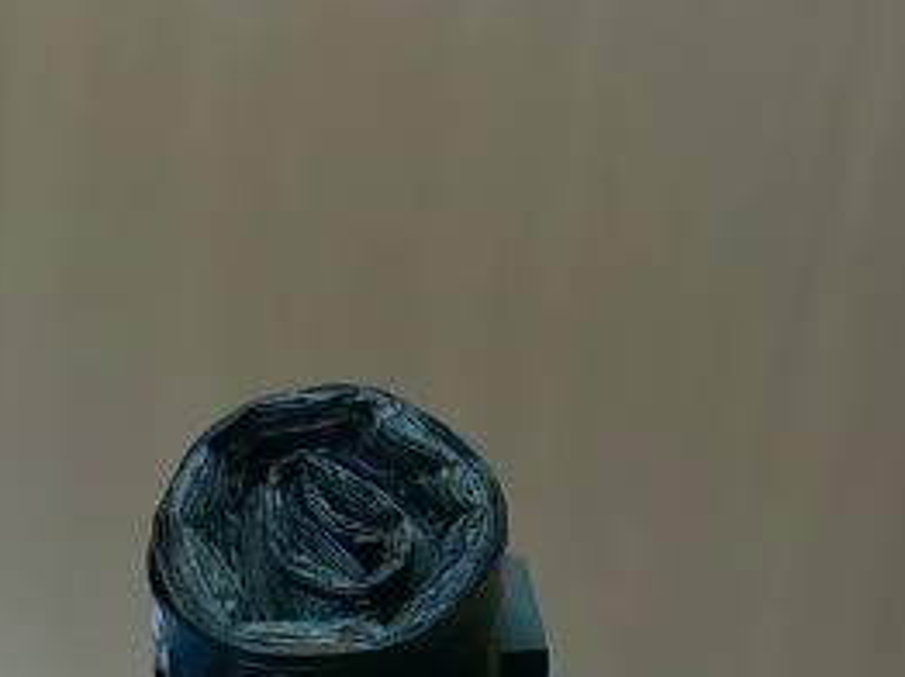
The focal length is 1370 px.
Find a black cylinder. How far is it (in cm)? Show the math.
Pixel: (326, 530)
Endpoints: (155, 652), (496, 627)
Size in the image = √((496 - 155)² + (652 - 627)²) = 342 px
Physical size ≈ 3.5 cm
Depth = focal length × physical size / size in the image = 1370 × 3.5 / 342 = 14.0 cm
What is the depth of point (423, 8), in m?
0.415
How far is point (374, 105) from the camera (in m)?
0.427
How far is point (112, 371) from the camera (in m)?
0.480
